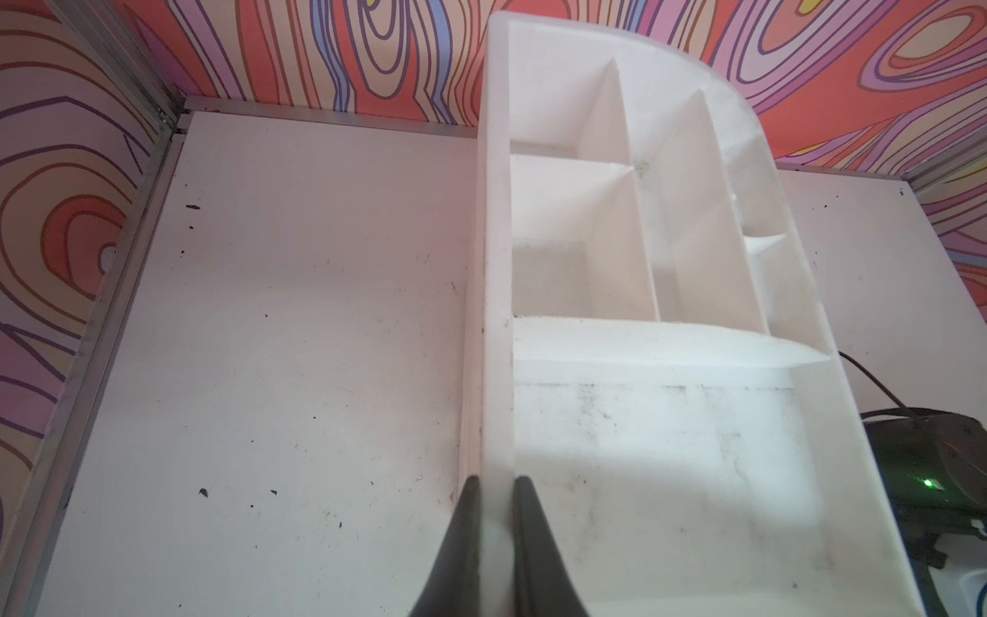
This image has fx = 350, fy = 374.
### The white organizer at (x=656, y=388) closer than 7 cm to the fingertips? Answer yes or no.
No

